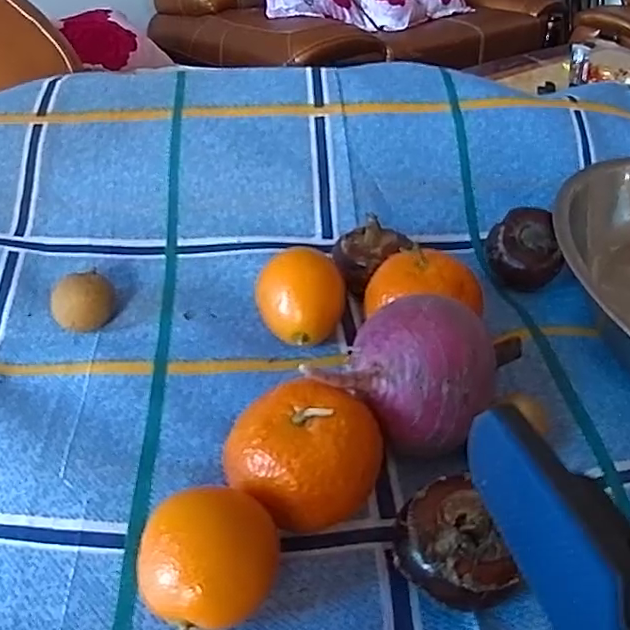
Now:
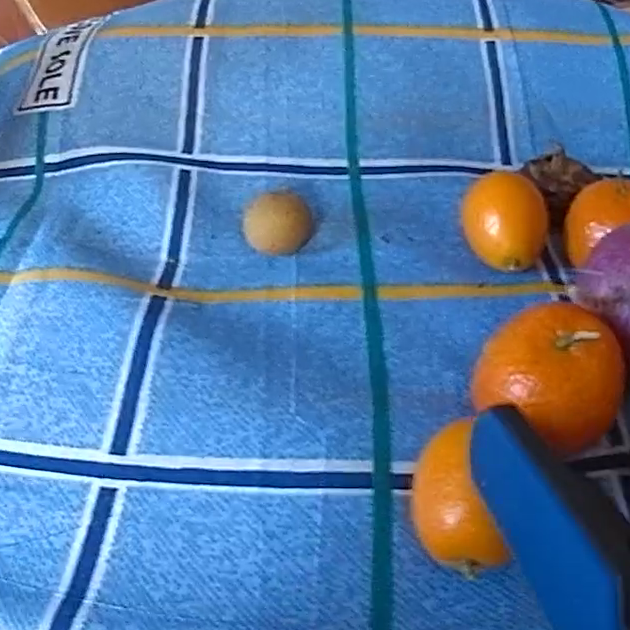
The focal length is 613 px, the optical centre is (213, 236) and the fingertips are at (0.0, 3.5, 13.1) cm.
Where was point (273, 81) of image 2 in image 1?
[102, 166]
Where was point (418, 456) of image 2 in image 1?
[148, 522]
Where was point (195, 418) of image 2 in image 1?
out of view
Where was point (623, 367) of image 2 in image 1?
[380, 441]
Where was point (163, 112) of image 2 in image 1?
[1, 197]
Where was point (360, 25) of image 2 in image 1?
[189, 108]
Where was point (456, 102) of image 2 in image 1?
[279, 179]
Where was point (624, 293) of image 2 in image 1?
[381, 368]
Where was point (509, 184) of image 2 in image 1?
[302, 261]
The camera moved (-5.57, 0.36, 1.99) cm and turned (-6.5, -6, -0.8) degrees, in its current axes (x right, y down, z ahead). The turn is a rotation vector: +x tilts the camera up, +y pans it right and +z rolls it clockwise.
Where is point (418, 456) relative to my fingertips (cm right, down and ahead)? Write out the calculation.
Match in image 1: (148, 522)
Lens distortion: too large to triangulate
Estimated depth ≈ 16.6 cm
Right of the camera ≈ 6.1 cm
Down from the camera ≈ 6.5 cm
From the fingertips = (right, down, depth) - fingertips = (6.1, 6.5, 16.6) - (0.0, 3.5, 13.1) = (6.1, 3.0, 3.5) cm
Between the fingers? no
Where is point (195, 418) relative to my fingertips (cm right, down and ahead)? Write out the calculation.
Match in image 1: out of view, so can't triangulate
Estimated depth ≈ 18.3 cm
Right of the camera ≈ -0.5 cm
Down from the camera ≈ 5.6 cm
From the fingertips = (right, down, depth) - fingertips = (-0.5, 5.6, 18.3) - (0.0, 3.5, 13.1) = (-0.5, 2.1, 5.2) cm
Between the fingers? no
